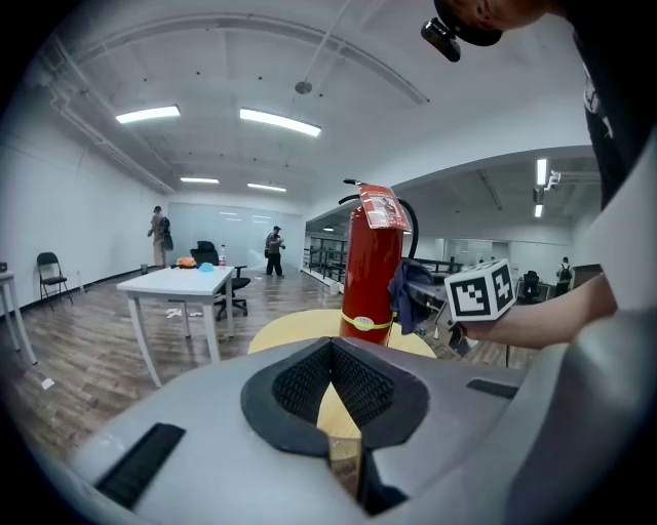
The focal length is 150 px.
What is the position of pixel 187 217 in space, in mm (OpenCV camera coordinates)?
(-5186, -1631, 4379)

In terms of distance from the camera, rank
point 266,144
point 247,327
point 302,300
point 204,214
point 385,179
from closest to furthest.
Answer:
point 247,327
point 385,179
point 302,300
point 266,144
point 204,214

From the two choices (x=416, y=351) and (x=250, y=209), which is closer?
(x=416, y=351)

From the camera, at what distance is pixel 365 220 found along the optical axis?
1.022 feet

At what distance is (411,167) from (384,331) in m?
2.543

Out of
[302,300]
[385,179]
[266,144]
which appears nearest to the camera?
[385,179]

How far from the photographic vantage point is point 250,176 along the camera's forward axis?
507.2cm

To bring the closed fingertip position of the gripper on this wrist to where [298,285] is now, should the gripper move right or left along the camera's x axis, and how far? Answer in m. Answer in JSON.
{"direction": "left", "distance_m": 0.846}

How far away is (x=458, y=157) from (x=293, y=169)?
492.2 centimetres

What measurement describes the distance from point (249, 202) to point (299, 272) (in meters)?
3.324

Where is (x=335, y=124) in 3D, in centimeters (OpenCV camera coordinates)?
(12.0, -292.0, 263.8)

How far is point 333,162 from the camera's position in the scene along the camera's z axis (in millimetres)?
4257

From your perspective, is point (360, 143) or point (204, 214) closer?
point (360, 143)

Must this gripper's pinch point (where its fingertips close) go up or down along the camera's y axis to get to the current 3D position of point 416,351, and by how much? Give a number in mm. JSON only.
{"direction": "down", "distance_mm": 258}

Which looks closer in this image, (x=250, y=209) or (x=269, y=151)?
(x=269, y=151)

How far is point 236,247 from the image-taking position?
519.7cm

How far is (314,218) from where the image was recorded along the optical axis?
18.178 feet

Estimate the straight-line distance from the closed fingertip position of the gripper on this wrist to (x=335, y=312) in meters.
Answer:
0.702

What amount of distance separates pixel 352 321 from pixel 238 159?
5933mm

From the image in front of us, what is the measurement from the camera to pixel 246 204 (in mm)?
5268

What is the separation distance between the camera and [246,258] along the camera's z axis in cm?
537.0

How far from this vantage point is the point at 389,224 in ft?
0.912

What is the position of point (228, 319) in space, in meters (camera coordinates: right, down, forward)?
(-1.068, 0.605, 1.418)

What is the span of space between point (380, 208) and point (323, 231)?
6.176 meters

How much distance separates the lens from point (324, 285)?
433.2cm

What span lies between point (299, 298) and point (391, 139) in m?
3.515

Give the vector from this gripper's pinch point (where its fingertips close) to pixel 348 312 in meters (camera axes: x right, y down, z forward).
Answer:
(0.036, 0.063, 0.239)
